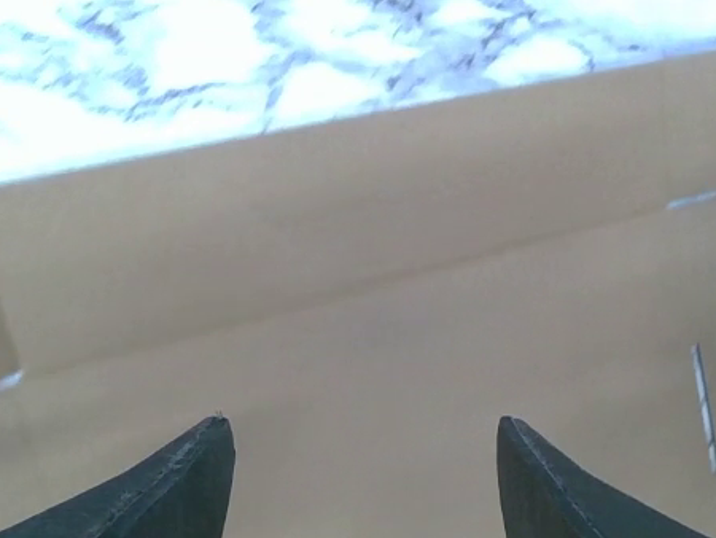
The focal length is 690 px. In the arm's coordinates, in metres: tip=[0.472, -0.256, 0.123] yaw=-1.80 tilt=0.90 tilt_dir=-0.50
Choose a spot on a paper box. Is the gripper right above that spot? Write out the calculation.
Paper box: pixel (377, 280)
Going straight down, the gripper lands at: (279, 394)
Offset right in the image ≈ 0.036 m
Offset up in the image ≈ 0.040 m
Image right, in the arm's axes = (cos(yaw), sin(yaw)) = (cos(-1.80), sin(-1.80)) = (-0.227, -0.974)
Image up, in the arm's axes = (-sin(yaw), cos(yaw)) = (0.974, -0.227)
Move = offset right * image right + offset up * image up = 0.036 * (-0.227, -0.974) + 0.040 * (0.974, -0.227) = (0.031, -0.044) m
New position = tip + move = (0.472, -0.256) + (0.031, -0.044) = (0.503, -0.300) m
Length of the move = sqrt(0.031^2 + (-0.044)^2) = 0.054 m
Lined up (within 0.02 m)? 0.054 >= 0.02, so no
